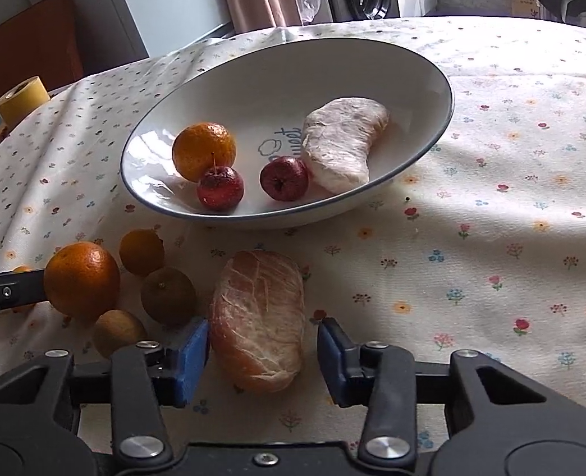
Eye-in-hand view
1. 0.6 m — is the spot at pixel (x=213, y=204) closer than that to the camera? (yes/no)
Yes.
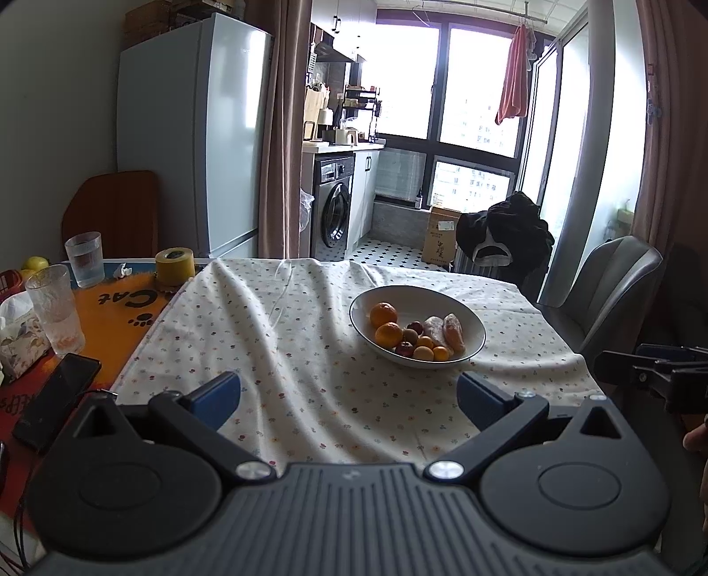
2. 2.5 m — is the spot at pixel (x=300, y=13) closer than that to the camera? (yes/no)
Yes.
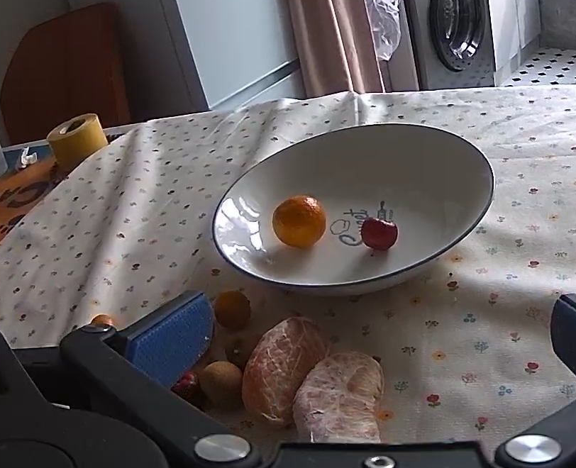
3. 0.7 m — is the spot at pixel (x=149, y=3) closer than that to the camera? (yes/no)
No.
